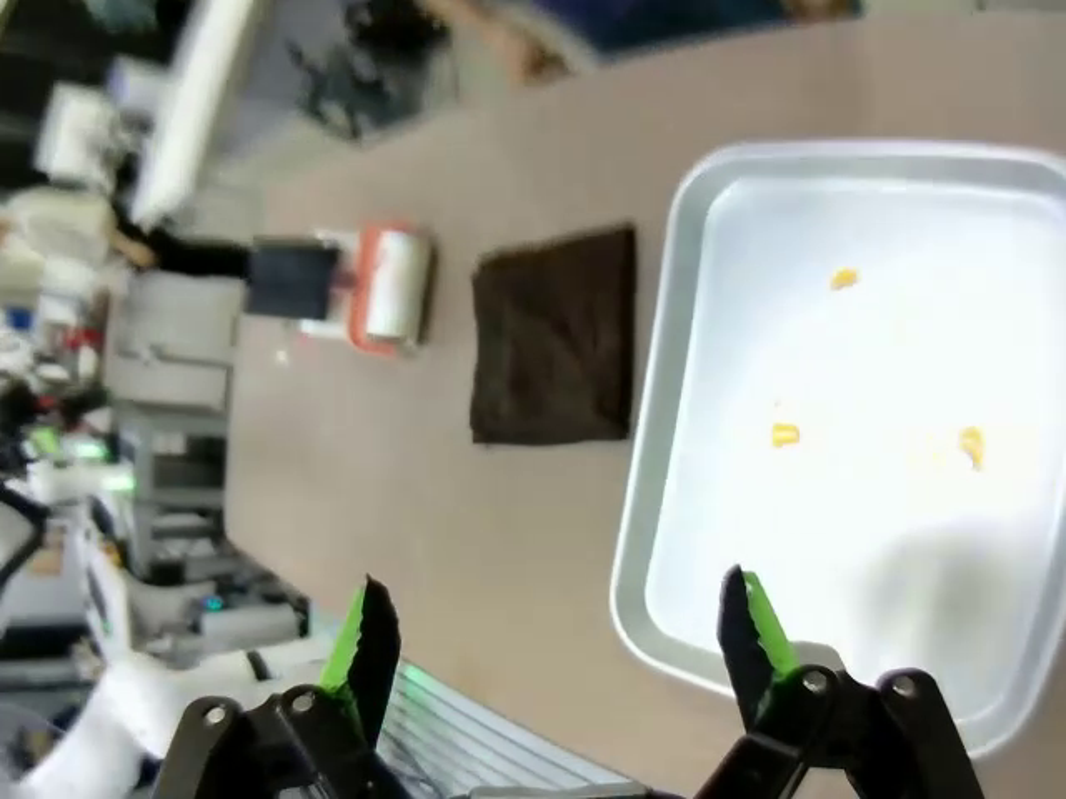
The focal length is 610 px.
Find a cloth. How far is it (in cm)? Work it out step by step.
Location: (553, 303)
Edges: (550, 442), (555, 243)
Apparent size = √((555 − 550)² + (442 − 243)²) = 199 px
Physical size ≈ 16.2 cm
Depth = focal length × physical size ÷ apparent size = 610 × 16.2 ÷ 199 = 49.7 cm
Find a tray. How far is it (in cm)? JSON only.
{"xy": [896, 553], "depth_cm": 31.1}
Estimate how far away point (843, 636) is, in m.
0.33
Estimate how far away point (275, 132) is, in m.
2.44
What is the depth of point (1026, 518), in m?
0.26
